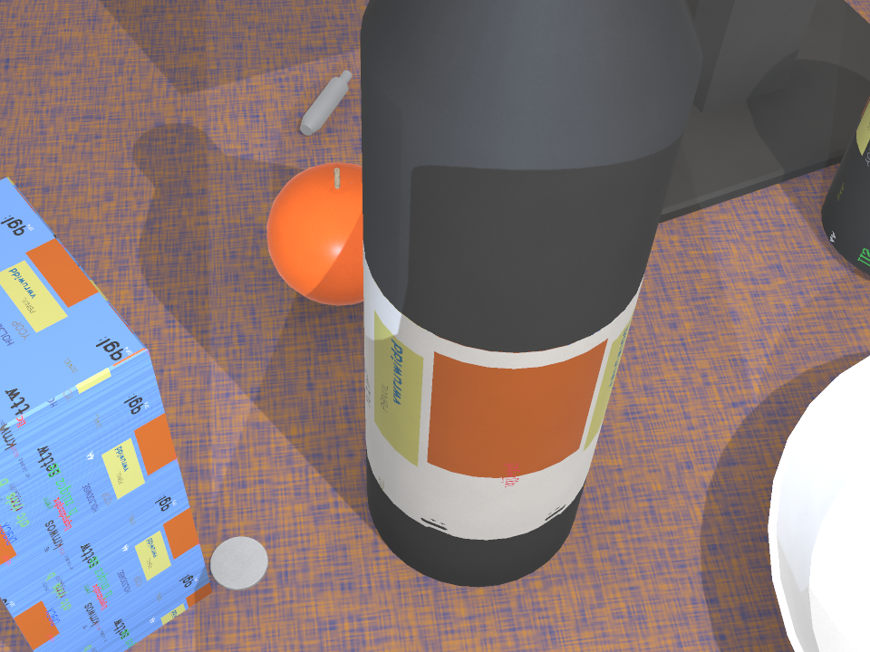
What distance separates the plug at (325, 103) from the camera? Tell me briefly.
=> 60.6 centimetres.
How distant is the coin at (238, 563) from the plug at (325, 103)? Tell me briefly.
=> Close to 26.4 centimetres.
What's the range from the camera to the spot at pixel (415, 551)? Tell me briefly.
=> About 44.1 centimetres.
does the camera sit more than 22 centimetres from the coin at (238, 563)
=> Yes
Which is the closer of the two, the spot at pixel (863, 631) or the spot at pixel (86, 458)? Tell me briefly.
=> Going with the spot at pixel (86, 458).
